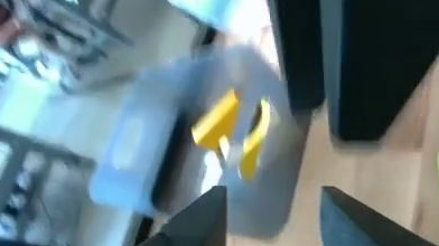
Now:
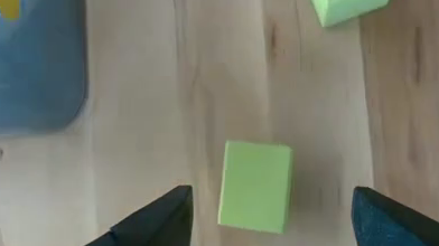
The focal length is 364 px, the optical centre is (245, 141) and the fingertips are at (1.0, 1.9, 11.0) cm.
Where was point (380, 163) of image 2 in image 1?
out of view
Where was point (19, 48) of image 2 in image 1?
[250, 192]
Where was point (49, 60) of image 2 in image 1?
[265, 199]
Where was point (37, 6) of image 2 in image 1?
[266, 168]
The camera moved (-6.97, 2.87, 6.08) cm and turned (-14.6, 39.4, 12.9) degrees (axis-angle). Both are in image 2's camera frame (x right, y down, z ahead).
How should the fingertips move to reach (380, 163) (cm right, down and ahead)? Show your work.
Match in image 1: out of view, so can't triangulate
Depth ≈ 16.3 cm
Right of the camera = (x - centre x) × depth / focal length = (380 - 245) × 16.3 / 364 = 6.0 cm
Down from the camera = (y - centre y) × depth / focal length = (163 - 141) × 16.3 / 364 = 1.0 cm
From the fingertips = (right, down, depth) - fingertips = (6.0, 1.0, 16.3) - (1.0, 1.9, 11.0) = (5.0, -0.9, 5.3) cm
Is that point where the fingertips would close? no
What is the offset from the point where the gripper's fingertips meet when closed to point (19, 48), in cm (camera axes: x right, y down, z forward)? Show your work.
Match in image 1: (250, 192)
Lens distortion: small
With the camera's turn undone = (250, 192) rotated by (14.6, -39.4, -12.9) degrees = (-40, 128)
Disparity in y = 128 - 48 = 80 px
Pixels from centre = 128 - 141 = -13 px
Depth = (focal length × move down - pixels from centre × move ahead) / disparity = (364 × 2.87 - (-13) × 6.08) / 80 = (1044.68 - (-79.04)) / 80 = 1123.72 / 80 = 14.0 cm
Right of the camera = (x - centre x) × depth / focal length = (19 - 245) × 14.0 / 364 = -8.7 cm
Down from the camera = (y - centre y) × depth / focal length = (48 - 141) × 14.0 / 364 = -3.6 cm
From the fingertips = (right, down, depth) - fingertips = (-8.7, -3.6, 14.0) - (1.0, 1.9, 11.0) = (-9.7, -5.5, 3.0) cm
Is that point where the fingertips would close? no
